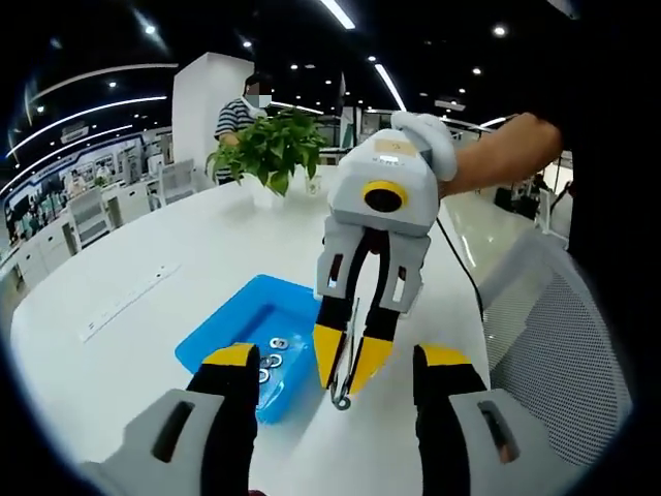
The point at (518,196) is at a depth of 357.6 centimeters.
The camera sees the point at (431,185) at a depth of 11.4 centimeters.
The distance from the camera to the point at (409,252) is 15.8 centimeters.
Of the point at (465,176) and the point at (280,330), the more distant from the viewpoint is the point at (280,330).
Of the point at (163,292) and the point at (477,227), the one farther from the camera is the point at (477,227).
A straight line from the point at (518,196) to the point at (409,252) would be 552.5 centimeters long.
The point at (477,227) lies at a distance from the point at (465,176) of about 335.4 centimeters.
